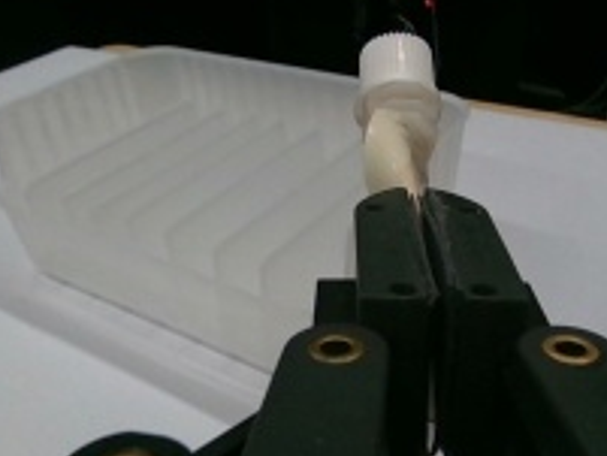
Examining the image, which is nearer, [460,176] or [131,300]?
[131,300]

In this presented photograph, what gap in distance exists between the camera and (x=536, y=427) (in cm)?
6.4

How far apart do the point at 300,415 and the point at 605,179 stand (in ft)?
1.376

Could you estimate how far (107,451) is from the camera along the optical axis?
0.061m

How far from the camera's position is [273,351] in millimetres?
287

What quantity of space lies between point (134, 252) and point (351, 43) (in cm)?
179.0

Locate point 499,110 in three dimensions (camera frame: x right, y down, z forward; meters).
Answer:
(0.163, -0.097, 0.530)

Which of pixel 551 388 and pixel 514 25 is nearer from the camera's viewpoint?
pixel 551 388

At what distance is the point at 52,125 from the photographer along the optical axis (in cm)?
38.6

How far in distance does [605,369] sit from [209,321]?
9.97 inches

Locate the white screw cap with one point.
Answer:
(394, 61)

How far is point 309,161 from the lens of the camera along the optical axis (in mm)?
368

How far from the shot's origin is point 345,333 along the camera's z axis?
0.074 m

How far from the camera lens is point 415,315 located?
0.077m

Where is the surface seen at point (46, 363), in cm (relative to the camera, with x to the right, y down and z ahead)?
(-12.2, 6.5, 32.7)

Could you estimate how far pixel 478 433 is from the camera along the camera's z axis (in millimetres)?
77

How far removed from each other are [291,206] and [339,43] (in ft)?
5.668

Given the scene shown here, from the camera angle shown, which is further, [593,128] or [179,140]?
[593,128]
